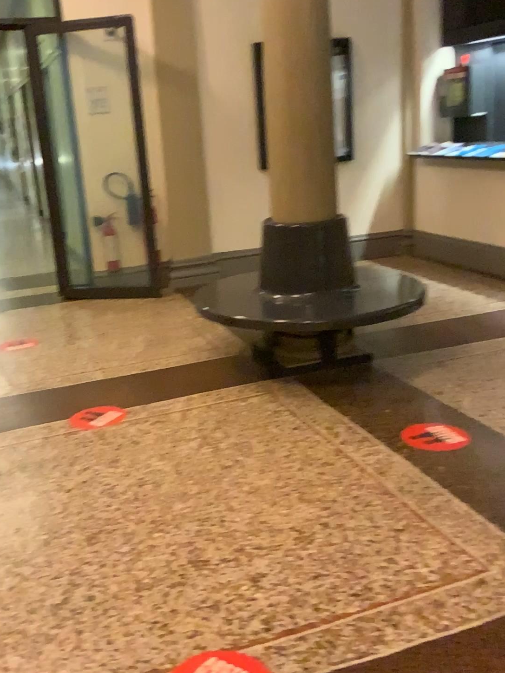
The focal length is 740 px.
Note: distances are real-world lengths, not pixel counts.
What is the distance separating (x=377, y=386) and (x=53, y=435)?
66.8 inches

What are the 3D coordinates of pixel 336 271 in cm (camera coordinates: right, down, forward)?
(48, -37, 423)

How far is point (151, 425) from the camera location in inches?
145

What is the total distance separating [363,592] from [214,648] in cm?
51

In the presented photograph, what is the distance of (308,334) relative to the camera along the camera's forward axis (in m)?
4.18

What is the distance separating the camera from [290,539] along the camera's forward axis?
2641mm

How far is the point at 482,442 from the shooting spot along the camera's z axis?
10.8 feet

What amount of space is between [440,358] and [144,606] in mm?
2575

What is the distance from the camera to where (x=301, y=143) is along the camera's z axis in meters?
4.04

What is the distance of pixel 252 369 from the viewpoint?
14.2 feet

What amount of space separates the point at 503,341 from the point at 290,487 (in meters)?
2.19

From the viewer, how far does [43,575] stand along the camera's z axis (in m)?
2.50

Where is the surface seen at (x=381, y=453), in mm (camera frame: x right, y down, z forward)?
(555, 501, 3245)

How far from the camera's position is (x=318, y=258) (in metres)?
4.18

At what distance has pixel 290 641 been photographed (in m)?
2.15

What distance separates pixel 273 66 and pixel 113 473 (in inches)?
90.9

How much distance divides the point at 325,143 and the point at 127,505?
2.30 metres

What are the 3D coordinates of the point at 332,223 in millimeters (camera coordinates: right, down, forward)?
(459, -649, 4223)
